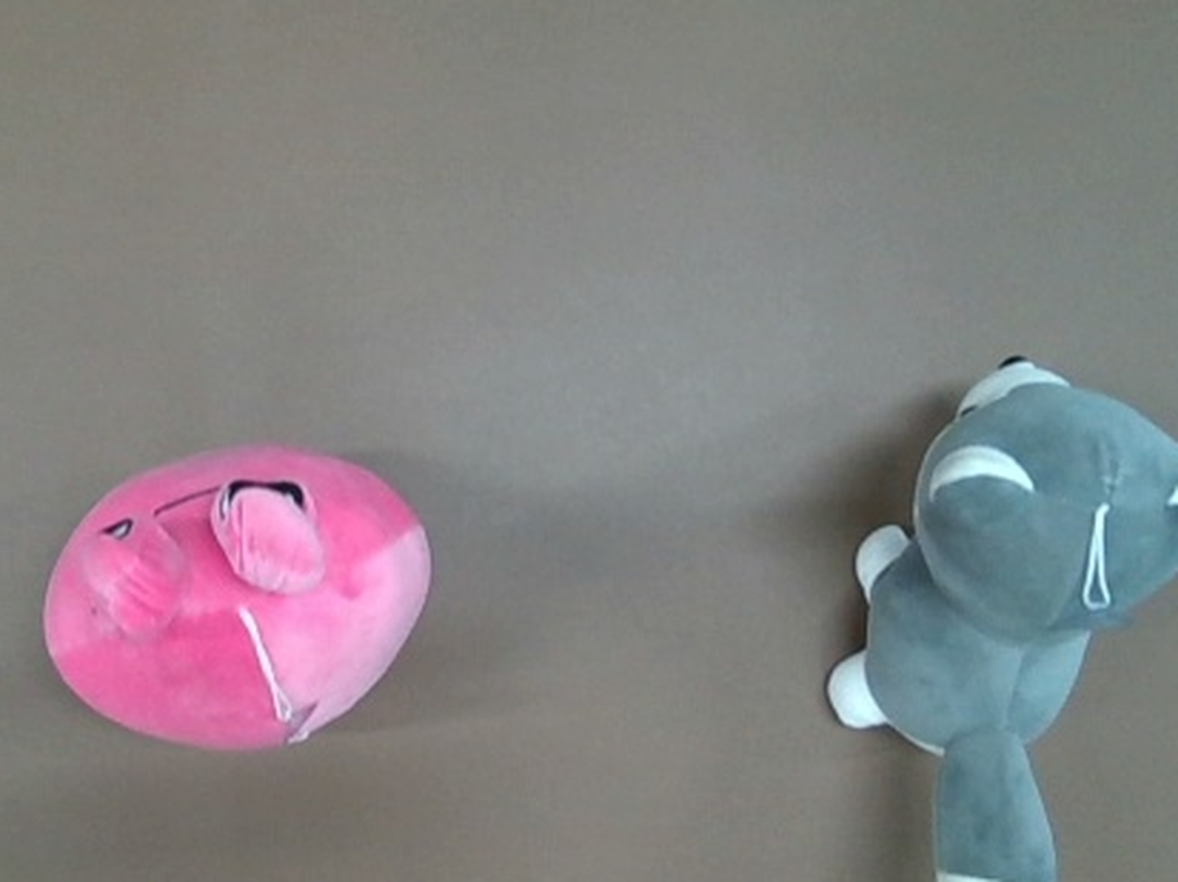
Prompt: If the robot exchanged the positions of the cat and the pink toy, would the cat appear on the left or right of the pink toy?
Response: left

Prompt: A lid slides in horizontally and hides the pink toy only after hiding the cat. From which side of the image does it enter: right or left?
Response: right

